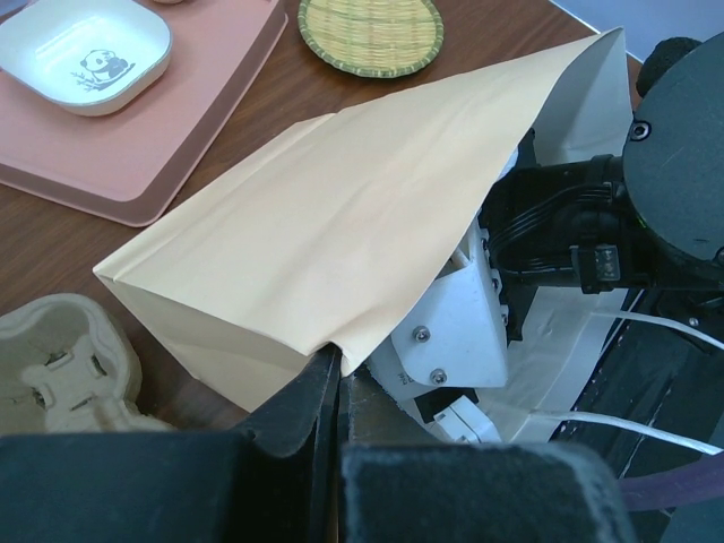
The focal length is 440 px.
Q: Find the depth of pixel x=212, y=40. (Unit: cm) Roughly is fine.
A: 50cm or so.
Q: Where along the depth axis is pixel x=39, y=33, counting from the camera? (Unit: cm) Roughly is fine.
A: Roughly 44cm.
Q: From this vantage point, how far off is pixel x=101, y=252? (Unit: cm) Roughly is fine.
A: Somewhere near 41cm.
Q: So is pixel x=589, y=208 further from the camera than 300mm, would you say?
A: nope
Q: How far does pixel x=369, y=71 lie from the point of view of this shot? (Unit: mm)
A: Its depth is about 506mm.
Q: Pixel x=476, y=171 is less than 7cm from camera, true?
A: nope
